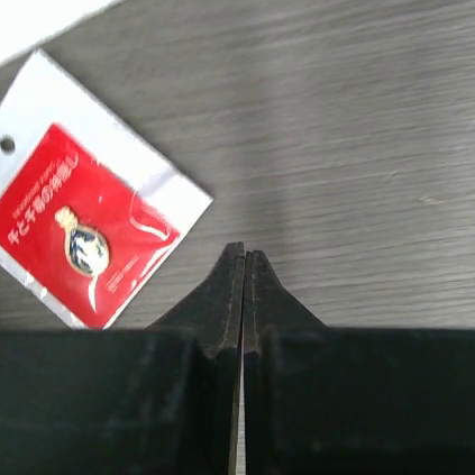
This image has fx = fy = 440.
- If this image were split down the middle into two tiles, which tile would hold the red card seen at (94, 281), left or right?
- left
- Is there more horizontal room between the red-and-white packet seen at (62, 193) and the left edge of the photo than between it and the right edge?
- no
- Suppose you stand behind the camera facing the same way. Which shoulder, left or right, is the red-and-white packet seen at (62, 193) closer to?
- left
